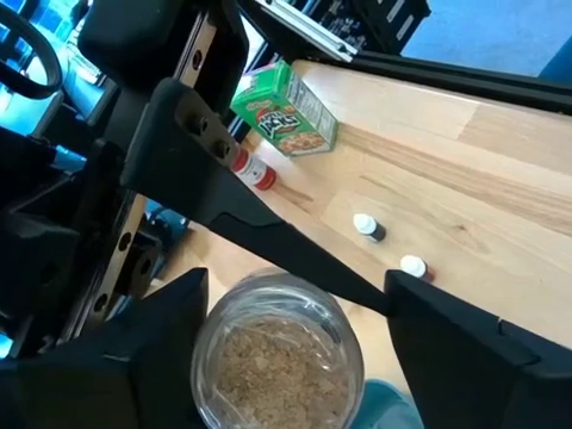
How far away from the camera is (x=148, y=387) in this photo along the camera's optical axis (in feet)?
0.206

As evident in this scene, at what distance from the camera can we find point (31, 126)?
2.624 feet

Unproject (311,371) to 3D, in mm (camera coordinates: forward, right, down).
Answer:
(94, 6, 38)

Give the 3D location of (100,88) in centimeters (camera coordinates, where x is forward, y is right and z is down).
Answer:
(86.3, -43.0, -29.2)

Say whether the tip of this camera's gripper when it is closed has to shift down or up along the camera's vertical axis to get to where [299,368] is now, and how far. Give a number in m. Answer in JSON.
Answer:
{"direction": "down", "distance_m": 0.018}

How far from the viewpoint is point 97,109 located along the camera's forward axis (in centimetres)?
84.1

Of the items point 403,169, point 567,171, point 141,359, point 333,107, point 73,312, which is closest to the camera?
point 141,359

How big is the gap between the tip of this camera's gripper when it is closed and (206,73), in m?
0.086

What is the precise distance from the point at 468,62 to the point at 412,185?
1132 mm

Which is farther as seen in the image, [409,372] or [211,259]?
[211,259]

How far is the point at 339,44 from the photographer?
20.40 inches

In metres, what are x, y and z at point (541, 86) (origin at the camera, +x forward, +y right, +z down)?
(0.363, 0.229, -0.115)

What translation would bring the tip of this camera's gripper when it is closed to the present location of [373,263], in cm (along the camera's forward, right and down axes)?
(28.6, 8.5, 3.0)

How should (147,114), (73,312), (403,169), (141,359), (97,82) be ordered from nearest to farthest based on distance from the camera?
1. (141,359)
2. (147,114)
3. (73,312)
4. (403,169)
5. (97,82)

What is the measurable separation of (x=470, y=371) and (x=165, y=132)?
8.0 cm

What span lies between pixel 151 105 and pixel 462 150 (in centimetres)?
36.2

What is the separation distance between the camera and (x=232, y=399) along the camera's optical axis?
94mm

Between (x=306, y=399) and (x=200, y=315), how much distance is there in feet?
0.108

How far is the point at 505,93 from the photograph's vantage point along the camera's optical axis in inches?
14.92

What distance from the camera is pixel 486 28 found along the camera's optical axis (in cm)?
133.2

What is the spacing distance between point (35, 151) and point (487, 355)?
11.6 cm

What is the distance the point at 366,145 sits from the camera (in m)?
0.457

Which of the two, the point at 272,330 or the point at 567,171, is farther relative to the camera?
the point at 567,171

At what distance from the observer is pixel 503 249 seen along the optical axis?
334 millimetres

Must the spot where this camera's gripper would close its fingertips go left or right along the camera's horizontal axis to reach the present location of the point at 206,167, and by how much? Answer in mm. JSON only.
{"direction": "left", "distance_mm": 23}

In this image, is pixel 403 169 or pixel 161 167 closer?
pixel 161 167

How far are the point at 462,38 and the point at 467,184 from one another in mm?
1232
